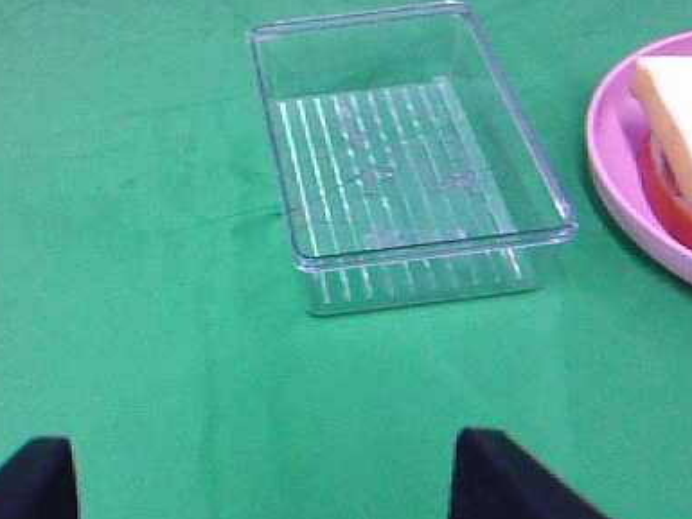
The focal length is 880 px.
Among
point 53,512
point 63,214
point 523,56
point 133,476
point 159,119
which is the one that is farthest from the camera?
point 523,56

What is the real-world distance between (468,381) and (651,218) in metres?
0.146

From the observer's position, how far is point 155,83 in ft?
1.850

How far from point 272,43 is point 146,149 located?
0.098 metres

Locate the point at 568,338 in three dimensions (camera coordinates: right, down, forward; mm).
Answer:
(107, 38, 442)

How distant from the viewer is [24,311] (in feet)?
1.452

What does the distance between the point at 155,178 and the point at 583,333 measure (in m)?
0.247

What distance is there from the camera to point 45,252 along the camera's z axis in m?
0.469

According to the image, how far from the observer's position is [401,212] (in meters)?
0.492

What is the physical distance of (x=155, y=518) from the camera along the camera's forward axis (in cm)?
37.3

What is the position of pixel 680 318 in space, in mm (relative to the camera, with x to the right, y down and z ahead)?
(161, 29, 451)

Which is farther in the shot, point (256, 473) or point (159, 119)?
point (159, 119)

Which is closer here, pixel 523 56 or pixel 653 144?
pixel 653 144

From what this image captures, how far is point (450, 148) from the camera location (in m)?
0.528

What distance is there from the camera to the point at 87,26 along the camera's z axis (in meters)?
0.604

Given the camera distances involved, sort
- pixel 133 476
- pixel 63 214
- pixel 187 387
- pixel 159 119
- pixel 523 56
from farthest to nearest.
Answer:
pixel 523 56 > pixel 159 119 > pixel 63 214 > pixel 187 387 > pixel 133 476

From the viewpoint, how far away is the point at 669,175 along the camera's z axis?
483mm

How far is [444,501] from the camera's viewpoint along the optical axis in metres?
0.384

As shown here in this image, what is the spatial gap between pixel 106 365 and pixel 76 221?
0.333 feet

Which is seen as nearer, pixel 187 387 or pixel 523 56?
pixel 187 387

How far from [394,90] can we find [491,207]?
0.372 ft

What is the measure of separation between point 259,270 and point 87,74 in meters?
0.207

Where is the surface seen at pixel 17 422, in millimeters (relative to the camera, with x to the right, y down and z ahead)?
(-152, 76, 400)
